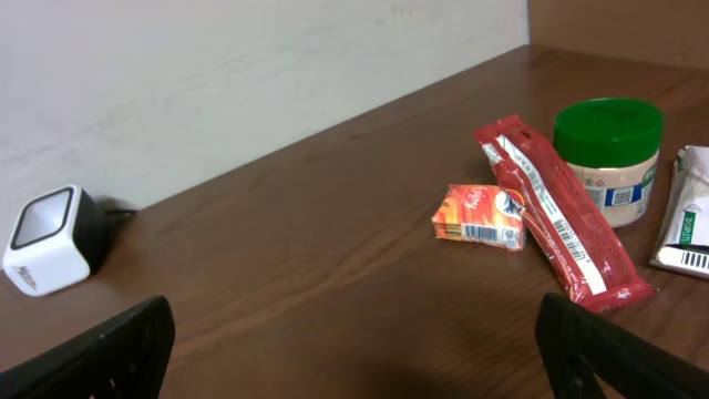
Query: To grasp the small orange box @ 476,217, what opening width is needed?
Result: 65 mm
Query: how long is the long red packet @ 604,284 actually, not in the image
Result: 173 mm
Query: Could you check which is nearer to the camera, the small orange box @ 476,217 or the long red packet @ 604,284?
Result: The long red packet
